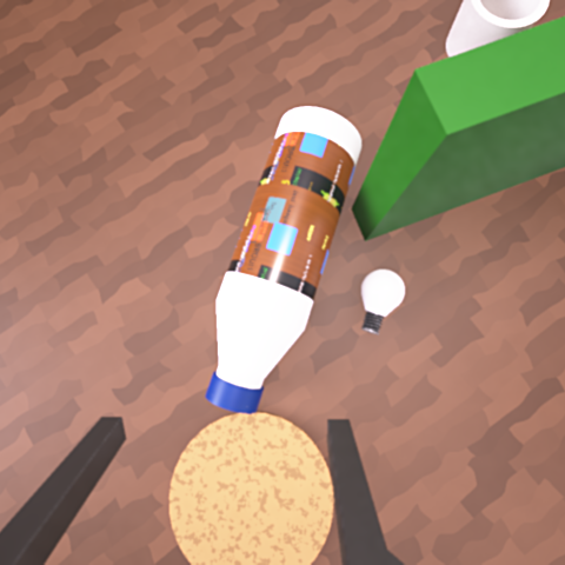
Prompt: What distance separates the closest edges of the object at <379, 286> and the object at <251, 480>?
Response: 2.8 in

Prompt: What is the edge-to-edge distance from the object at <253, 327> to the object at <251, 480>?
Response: 0.5 in

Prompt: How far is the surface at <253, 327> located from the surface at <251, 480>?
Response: 4.0 in

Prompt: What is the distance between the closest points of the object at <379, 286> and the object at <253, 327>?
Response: 1.1 in

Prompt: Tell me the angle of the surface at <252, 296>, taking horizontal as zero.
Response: 9 deg

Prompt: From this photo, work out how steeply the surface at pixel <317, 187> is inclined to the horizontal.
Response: 22 deg

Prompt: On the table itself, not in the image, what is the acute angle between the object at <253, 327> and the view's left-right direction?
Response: 72 deg

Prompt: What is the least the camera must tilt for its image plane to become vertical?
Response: 81 deg

